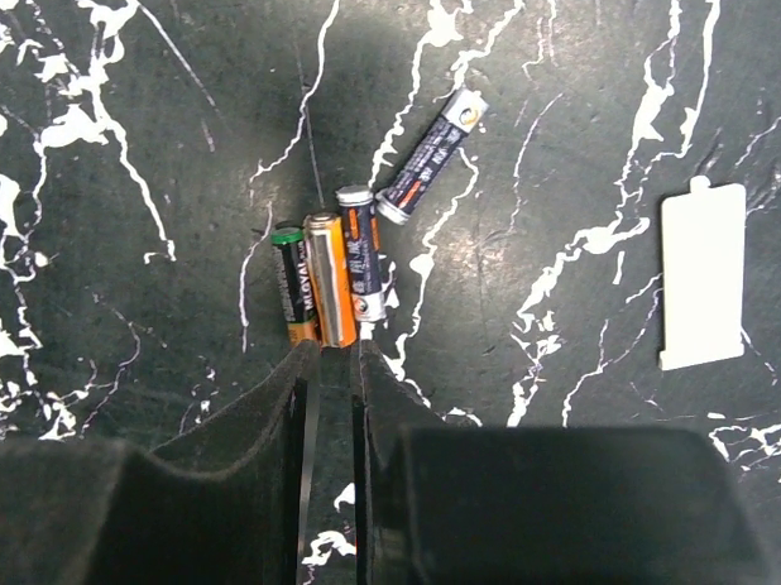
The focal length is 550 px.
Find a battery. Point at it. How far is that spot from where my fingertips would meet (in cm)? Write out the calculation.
Where the fingertips would meet: pixel (332, 352), depth ≈ 14.9 cm
Battery: pixel (465, 108), depth ≈ 15.0 cm
Ahead = object depth − fingertip depth = 15.0 − 14.9 = 0.1 cm
Right of the fingertips ≈ 3.6 cm
Down from the fingertips ≈ -6.7 cm
Distance = √(ahead² + right² + down²) = √(0.1² + 3.6² + (-6.7)²) = 7.6 cm
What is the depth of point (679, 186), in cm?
16.6
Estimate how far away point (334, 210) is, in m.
0.169
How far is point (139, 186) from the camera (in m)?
0.166
